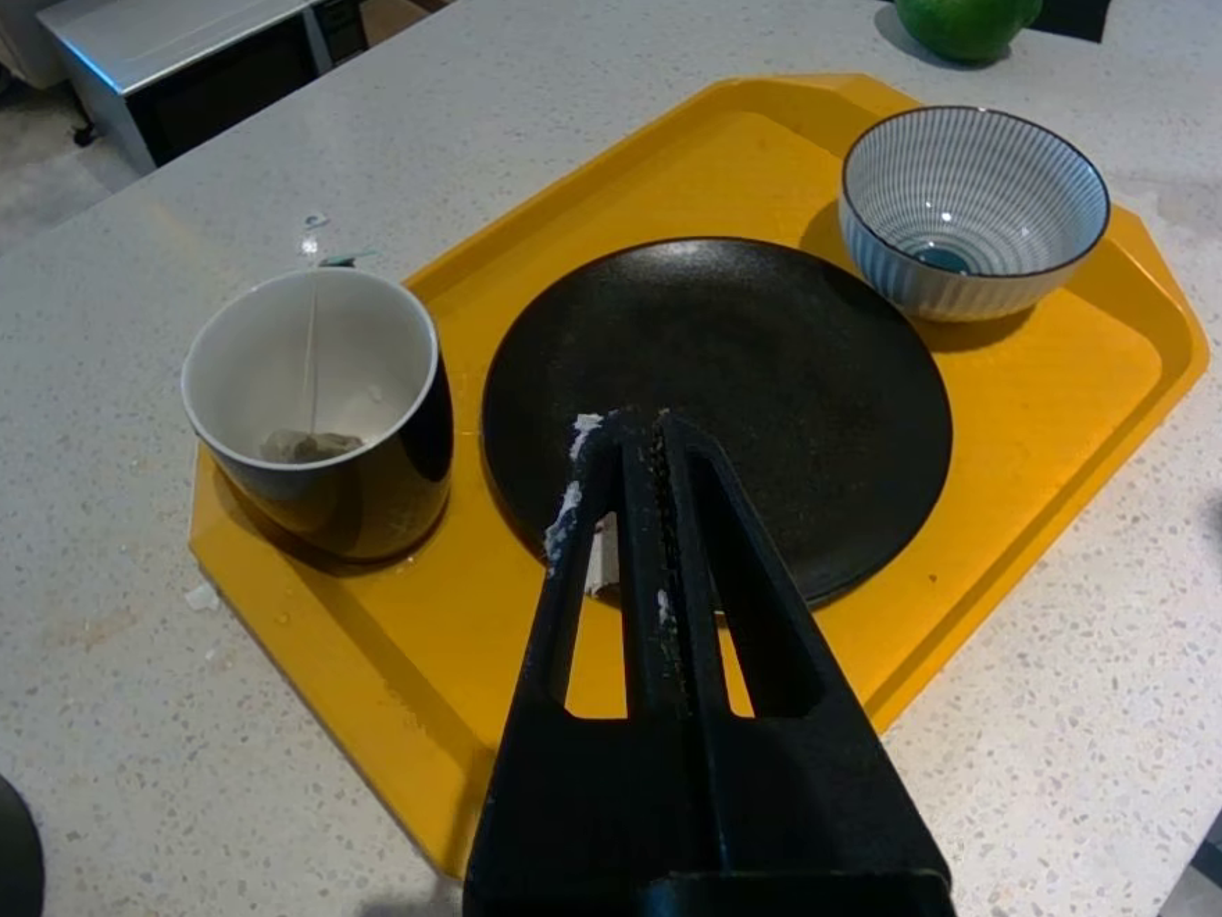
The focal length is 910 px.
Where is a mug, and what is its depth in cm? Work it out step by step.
Position in the image: (357, 502)
Opposite edges: (290, 274), (352, 560)
Apparent size = sqrt((352 - 290)^2 + (560 - 274)^2) = 293 px
Actual size ≈ 11.0 cm
Depth = focal length * actual size / apparent size = 910 * 11.0 / 293 = 34.2 cm
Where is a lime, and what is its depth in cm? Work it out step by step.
Position in the image: (968, 9)
Opposite edges: (899, 15), (1036, 15)
Apparent size = 1036 - 899 = 137 px
Actual size ≈ 7.7 cm
Depth = focal length * actual size / apparent size = 910 * 7.7 / 137 = 51.1 cm
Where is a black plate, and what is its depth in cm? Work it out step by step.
Position in the image: (714, 328)
Opposite edges: (492, 365), (950, 453)
Apparent size = sqrt((950 - 492)^2 + (453 - 365)^2) = 466 px
Actual size ≈ 20.3 cm
Depth = focal length * actual size / apparent size = 910 * 20.3 / 466 = 39.6 cm
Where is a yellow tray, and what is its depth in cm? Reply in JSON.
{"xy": [393, 641], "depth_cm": 36.0}
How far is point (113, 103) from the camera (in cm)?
160.7
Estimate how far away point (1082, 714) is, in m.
0.337
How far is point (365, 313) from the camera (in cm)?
34.0
